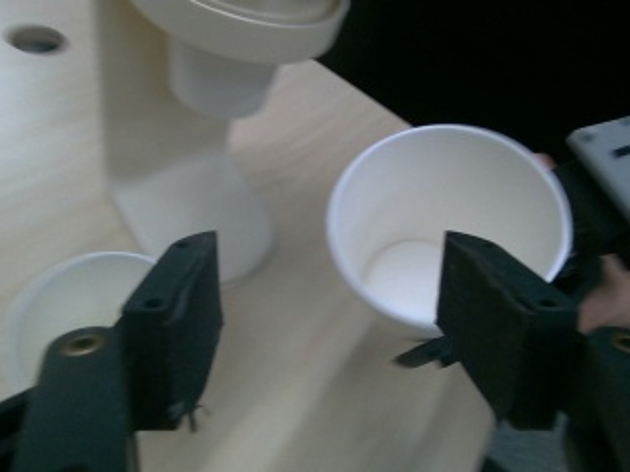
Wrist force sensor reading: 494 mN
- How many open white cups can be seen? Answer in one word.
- Two
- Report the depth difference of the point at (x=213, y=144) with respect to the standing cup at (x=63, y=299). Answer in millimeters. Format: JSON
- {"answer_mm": 84}
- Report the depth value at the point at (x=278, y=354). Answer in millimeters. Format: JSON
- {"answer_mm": 283}
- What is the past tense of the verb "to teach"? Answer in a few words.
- It is "taught".
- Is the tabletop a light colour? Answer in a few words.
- Yes, it's light.
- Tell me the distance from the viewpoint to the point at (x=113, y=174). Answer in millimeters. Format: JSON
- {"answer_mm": 305}
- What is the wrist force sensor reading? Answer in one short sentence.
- The wrist force sensor reads 494 mN.
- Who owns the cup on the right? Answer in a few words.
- Can't tell from the photo.
